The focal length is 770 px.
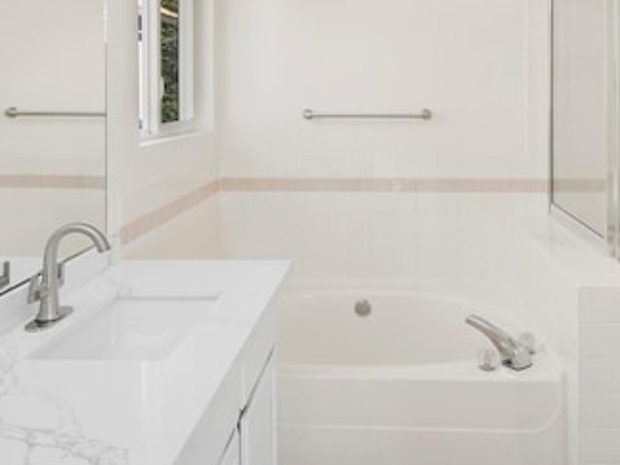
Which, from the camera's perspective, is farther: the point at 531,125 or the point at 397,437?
the point at 531,125

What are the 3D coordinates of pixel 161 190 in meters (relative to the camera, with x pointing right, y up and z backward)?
(-0.57, 0.17, -3.05)

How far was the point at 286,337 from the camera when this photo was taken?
363 cm

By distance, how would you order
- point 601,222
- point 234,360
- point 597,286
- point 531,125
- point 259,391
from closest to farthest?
1. point 234,360
2. point 259,391
3. point 597,286
4. point 601,222
5. point 531,125

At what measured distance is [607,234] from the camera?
2.77 meters

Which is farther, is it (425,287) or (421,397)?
(425,287)

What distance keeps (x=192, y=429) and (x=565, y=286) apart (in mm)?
1719

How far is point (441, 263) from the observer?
3797 millimetres

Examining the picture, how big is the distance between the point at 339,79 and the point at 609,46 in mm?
1424

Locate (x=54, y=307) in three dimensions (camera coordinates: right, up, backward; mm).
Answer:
(-594, -172, -1872)

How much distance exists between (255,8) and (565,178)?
67.6 inches

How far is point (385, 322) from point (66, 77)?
6.63 ft

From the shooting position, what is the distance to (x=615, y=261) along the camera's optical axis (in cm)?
267

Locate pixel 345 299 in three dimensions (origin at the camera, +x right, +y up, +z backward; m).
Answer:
(0.17, -0.32, -3.67)

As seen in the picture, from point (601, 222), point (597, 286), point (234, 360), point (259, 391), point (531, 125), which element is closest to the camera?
point (234, 360)

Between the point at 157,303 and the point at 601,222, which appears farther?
the point at 601,222

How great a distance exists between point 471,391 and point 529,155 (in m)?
1.48

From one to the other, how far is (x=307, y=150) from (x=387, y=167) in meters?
0.41

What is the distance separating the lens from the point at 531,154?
3.67 meters

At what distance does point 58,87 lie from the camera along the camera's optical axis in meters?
2.07

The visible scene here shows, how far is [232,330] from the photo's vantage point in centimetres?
174

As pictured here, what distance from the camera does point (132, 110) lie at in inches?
106

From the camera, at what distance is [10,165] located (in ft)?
6.07
